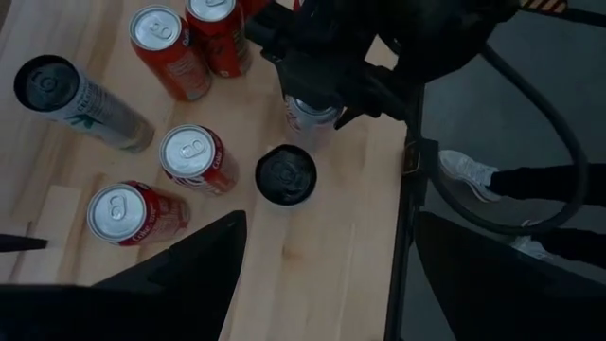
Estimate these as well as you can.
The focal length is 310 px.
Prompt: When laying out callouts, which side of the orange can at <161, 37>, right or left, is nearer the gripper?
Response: Right.

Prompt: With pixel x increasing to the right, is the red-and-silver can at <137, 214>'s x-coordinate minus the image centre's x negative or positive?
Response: Negative.

